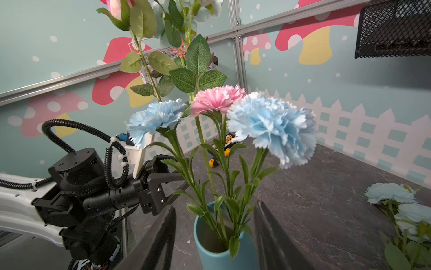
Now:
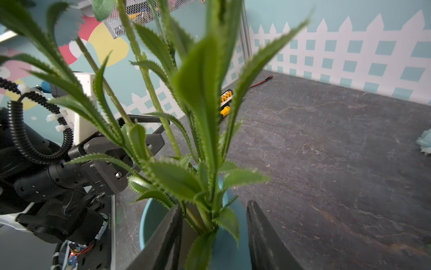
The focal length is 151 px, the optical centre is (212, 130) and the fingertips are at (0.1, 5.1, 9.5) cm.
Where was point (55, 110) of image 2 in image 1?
[123, 152]
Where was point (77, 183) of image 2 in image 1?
[125, 205]
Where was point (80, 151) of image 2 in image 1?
[142, 184]
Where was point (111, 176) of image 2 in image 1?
[158, 201]
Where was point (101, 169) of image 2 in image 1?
[154, 196]
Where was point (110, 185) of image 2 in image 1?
[157, 207]
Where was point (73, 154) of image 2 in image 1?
[136, 184]
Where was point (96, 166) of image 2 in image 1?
[151, 193]
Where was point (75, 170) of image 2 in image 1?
[128, 195]
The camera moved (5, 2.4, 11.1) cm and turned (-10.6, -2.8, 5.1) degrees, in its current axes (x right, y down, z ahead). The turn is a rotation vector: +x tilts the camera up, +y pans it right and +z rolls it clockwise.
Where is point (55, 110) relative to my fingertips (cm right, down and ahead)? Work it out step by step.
Same point in image 1: (123, 152)
Lens distortion: small
Corrected for the turn = (123, 152) rotated by (10.6, 2.8, -5.1) degrees = (135, 131)
Parallax in x = 135 - 55 = 80 px
Pixels from centre = 135 - 212 = -77 px
Depth = (focal length * move right - pixels from centre * move ahead) / parallax = (151 * 5 - (-77) * 11.1) / 80 = (755 - (-854.7)) / 80 = 1609.7 / 80 = 20.1 cm
Right of the camera ≈ -20.9 cm
Down from the camera ≈ -2.5 cm
From the fingertips = (right, down, depth) - fingertips = (-20.9, -2.5, 20.1) - (0.1, 5.1, 9.5) = (-21.0, -7.6, 10.6) cm
Between the fingers? no
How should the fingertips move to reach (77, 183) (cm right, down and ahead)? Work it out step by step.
Same point in image 1: (125, 205)
Lens distortion: small
Corrected for the turn = (125, 205) rotated by (10.6, 2.8, -5.1) degrees = (145, 178)
Parallax in x = 145 - 77 = 68 px
Pixels from centre = 145 - 212 = -67 px
Depth = (focal length * move right - pixels from centre * move ahead) / parallax = (151 * 5 - (-67) * 11.1) / 68 = (755 - (-743.7)) / 68 = 1498.7 / 68 = 22.0 cm
Right of the camera ≈ -19.7 cm
Down from the camera ≈ 7.3 cm
From the fingertips = (right, down, depth) - fingertips = (-19.7, 7.3, 22.0) - (0.1, 5.1, 9.5) = (-19.8, 2.2, 12.5) cm
Between the fingers? no
